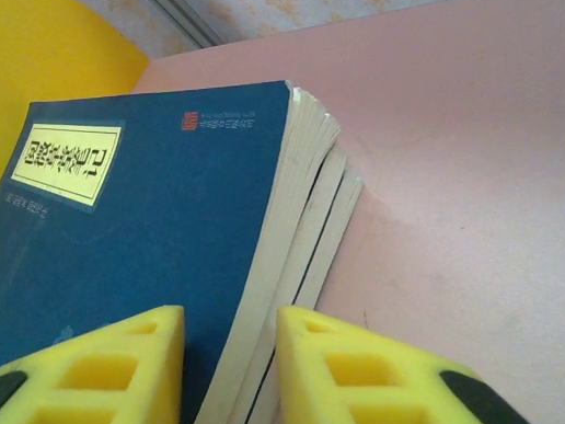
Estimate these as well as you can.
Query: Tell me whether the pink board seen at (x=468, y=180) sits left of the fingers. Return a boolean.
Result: False
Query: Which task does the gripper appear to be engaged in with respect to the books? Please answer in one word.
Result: Grasping
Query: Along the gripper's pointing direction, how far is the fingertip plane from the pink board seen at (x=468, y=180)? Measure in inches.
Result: Approximately 0.9 inches.
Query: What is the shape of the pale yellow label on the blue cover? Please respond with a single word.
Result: Rectangular
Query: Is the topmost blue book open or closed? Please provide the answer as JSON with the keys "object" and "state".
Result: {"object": "topmost blue book", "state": "closed"}
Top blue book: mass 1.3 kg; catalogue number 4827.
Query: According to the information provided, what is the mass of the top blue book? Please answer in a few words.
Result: 1.3 kg
